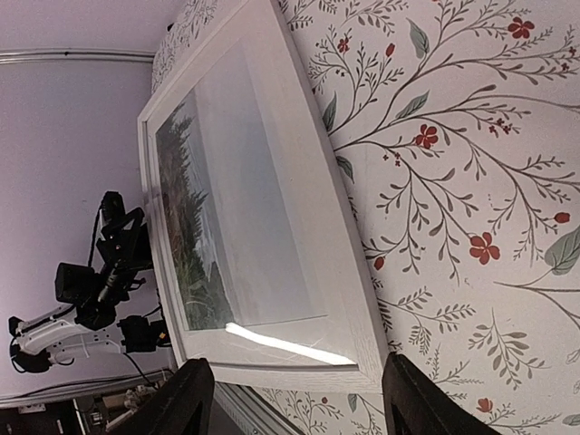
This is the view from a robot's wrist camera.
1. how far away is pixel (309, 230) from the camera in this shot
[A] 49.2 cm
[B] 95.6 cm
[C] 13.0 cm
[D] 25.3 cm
D
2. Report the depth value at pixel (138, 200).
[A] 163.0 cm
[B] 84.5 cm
B
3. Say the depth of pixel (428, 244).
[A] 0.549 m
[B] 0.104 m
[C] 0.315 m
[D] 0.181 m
D
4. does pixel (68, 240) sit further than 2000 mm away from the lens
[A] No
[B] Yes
A
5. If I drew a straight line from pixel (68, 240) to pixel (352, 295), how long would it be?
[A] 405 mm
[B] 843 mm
B
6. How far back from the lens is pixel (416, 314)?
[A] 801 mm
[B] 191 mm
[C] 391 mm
B
